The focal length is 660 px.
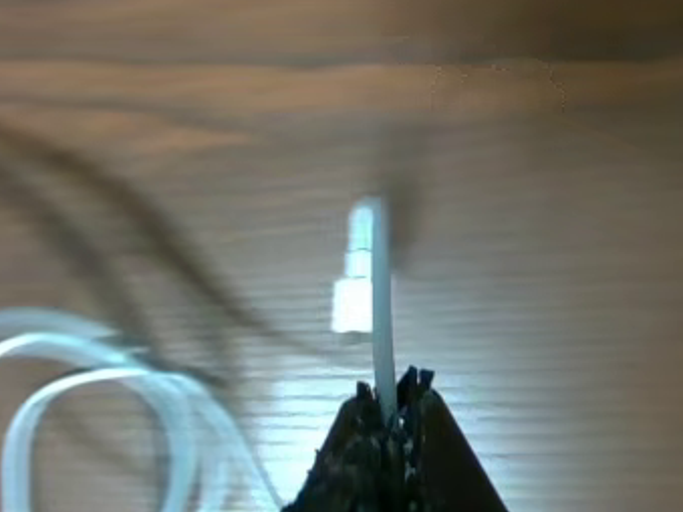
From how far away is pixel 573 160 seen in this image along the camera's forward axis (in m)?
0.186

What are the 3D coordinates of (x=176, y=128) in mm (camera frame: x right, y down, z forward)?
(-52, -41, 209)

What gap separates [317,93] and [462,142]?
46mm

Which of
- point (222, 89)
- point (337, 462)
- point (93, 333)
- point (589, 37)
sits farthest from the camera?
point (93, 333)

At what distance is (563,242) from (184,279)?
0.394ft

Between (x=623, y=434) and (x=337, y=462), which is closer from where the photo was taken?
(x=337, y=462)

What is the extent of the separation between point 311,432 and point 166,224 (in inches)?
3.24

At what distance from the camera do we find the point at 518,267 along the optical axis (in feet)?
0.638

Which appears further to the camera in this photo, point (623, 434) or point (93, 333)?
point (93, 333)

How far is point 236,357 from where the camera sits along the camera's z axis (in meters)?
0.218

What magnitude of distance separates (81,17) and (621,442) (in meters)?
0.215

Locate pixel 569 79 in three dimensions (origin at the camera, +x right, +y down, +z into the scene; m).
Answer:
(0.066, -0.051, 0.182)

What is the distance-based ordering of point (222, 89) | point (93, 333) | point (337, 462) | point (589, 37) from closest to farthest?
point (337, 462), point (589, 37), point (222, 89), point (93, 333)

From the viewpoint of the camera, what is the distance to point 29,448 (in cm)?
24.0

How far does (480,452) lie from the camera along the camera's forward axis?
20.7 centimetres

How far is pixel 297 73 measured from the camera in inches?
7.80

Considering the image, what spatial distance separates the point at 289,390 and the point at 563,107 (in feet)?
0.402

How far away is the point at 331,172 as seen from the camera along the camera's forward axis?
0.660 feet

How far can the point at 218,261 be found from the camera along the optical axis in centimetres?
21.4

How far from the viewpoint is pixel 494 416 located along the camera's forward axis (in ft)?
0.669

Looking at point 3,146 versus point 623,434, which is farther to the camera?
point 3,146

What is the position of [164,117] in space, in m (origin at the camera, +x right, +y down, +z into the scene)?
(-0.056, -0.044, 0.209)

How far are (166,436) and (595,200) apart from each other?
0.522 feet
